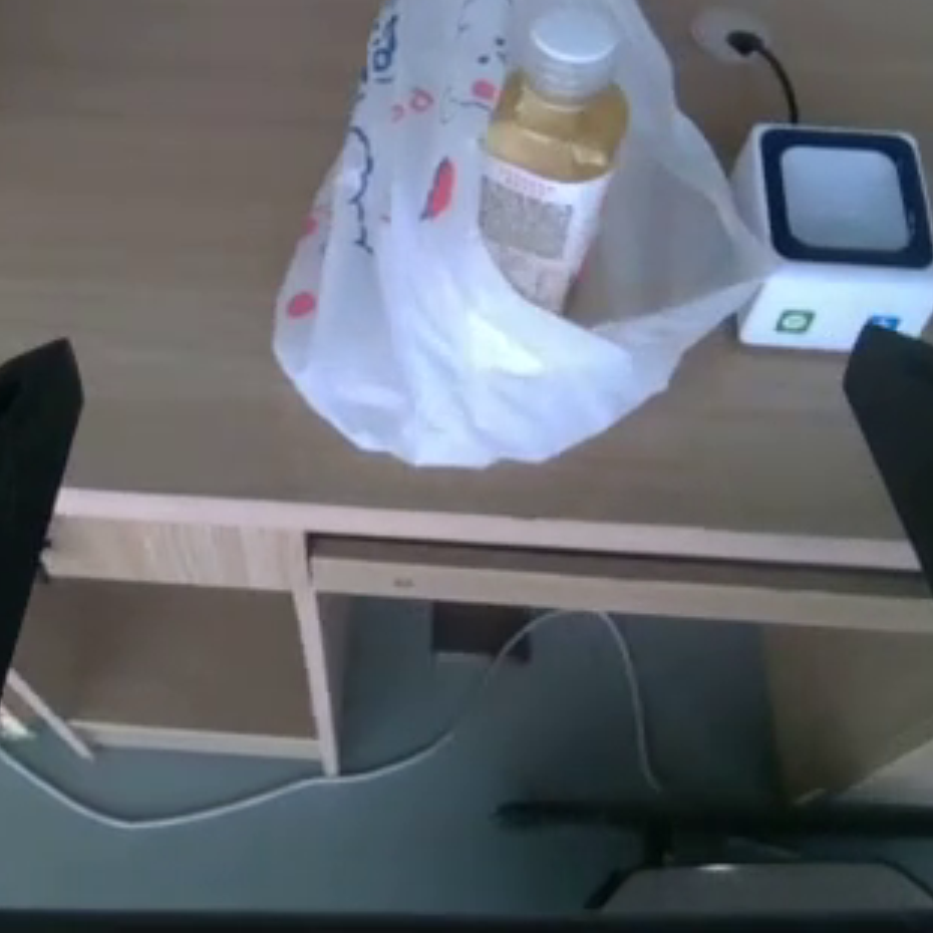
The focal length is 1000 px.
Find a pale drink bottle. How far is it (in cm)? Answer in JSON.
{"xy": [543, 154], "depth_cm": 44.0}
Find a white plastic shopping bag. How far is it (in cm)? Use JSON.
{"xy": [458, 269], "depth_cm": 41.2}
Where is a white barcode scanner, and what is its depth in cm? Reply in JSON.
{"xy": [838, 227], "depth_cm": 51.6}
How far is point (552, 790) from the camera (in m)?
1.091
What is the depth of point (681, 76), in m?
0.672
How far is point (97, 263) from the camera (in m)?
0.577
